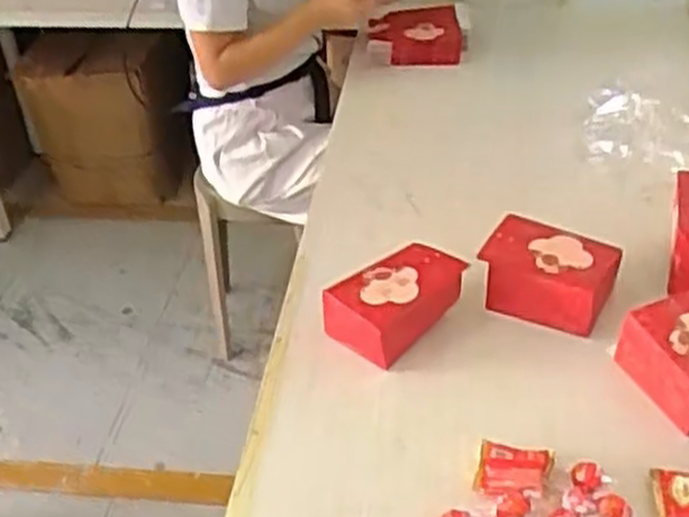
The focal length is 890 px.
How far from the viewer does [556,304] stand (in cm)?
107.1

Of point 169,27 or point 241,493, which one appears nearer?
point 241,493

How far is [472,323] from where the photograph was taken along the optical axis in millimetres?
1099

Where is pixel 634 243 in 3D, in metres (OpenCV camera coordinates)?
(0.388, -0.020, 1.194)

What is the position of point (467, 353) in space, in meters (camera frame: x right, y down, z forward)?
(0.148, 0.115, 1.072)

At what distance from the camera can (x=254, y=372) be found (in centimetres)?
226.8

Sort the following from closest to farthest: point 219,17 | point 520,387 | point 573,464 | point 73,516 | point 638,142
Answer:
point 573,464 → point 520,387 → point 638,142 → point 219,17 → point 73,516

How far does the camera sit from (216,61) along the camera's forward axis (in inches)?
69.45

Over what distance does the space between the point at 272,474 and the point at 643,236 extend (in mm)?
593

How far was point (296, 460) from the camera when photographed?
0.976 m

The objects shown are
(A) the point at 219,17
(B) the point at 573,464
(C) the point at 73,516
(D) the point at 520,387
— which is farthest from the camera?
(C) the point at 73,516

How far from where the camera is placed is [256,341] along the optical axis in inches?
91.53

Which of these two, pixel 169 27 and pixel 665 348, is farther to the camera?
pixel 169 27

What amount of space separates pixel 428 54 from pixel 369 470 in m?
1.100

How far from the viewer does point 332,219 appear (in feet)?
5.171

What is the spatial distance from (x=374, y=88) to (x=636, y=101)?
21.63 inches

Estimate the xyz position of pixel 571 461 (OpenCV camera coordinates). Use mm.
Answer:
(226, 202, 887)

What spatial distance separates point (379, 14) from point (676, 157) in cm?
74.0

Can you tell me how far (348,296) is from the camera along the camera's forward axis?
1.053 metres

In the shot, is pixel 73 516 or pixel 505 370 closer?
pixel 505 370

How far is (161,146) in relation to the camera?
276.9 centimetres

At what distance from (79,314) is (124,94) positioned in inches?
27.50

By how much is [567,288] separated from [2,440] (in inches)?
69.25
